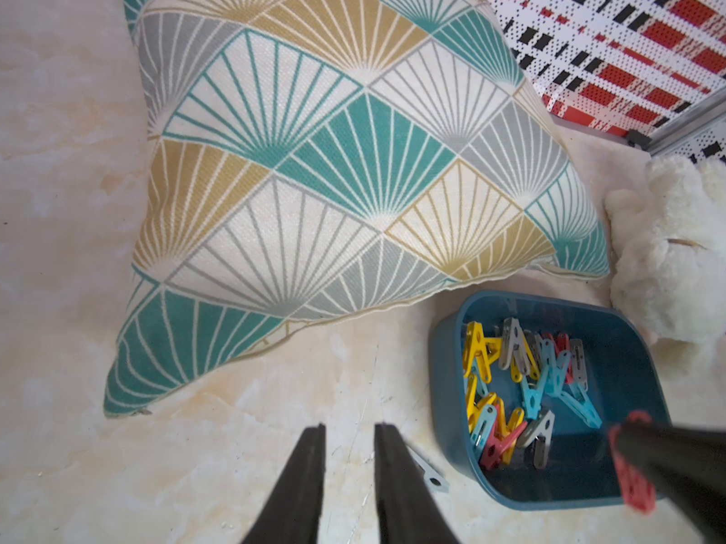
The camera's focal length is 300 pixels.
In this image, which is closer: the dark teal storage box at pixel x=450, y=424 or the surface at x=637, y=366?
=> the dark teal storage box at pixel x=450, y=424
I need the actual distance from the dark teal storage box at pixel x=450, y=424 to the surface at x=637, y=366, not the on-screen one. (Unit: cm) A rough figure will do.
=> 24 centimeters
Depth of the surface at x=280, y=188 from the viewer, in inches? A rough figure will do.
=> 6 inches
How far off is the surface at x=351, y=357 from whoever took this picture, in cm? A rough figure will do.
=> 30 centimeters
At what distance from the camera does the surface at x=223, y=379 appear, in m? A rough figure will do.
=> 0.25 meters
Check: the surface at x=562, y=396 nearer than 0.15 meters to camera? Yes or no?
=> no
